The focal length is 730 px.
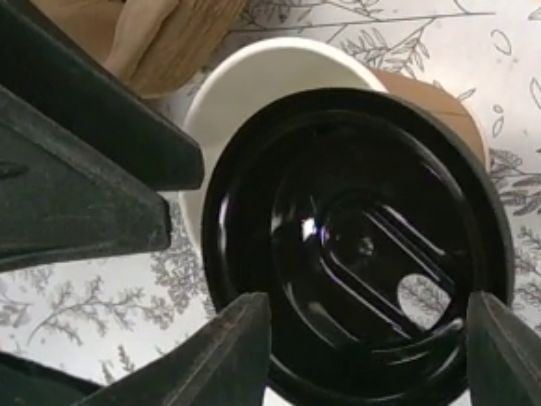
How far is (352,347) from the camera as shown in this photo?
201mm

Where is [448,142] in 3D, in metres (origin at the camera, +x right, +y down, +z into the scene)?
(0.042, -0.014, 0.166)

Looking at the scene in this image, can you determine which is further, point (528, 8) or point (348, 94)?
point (528, 8)

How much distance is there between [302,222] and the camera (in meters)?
0.21

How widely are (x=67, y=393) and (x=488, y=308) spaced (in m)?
0.38

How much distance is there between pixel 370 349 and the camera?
0.20m

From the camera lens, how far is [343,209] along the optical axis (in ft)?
0.65

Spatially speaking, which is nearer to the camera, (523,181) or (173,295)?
(523,181)

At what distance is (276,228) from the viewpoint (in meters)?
0.21

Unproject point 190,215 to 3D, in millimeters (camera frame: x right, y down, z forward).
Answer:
(-26, 4, 252)

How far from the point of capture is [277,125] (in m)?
0.19

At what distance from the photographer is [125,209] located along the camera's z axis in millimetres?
178

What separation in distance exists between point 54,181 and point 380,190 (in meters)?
0.08

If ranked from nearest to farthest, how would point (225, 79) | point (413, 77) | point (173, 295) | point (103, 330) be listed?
point (225, 79), point (413, 77), point (173, 295), point (103, 330)

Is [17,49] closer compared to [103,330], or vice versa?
[17,49]

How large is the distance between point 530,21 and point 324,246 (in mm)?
125

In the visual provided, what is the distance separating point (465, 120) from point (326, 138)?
3.97 inches

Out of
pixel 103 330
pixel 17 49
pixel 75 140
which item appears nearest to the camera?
pixel 75 140

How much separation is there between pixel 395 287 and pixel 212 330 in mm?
81

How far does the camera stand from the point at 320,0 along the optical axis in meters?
0.31

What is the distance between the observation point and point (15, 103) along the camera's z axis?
0.558ft

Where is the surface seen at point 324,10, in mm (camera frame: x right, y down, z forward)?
(23, -81, 311)

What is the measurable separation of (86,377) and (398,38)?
0.906 feet
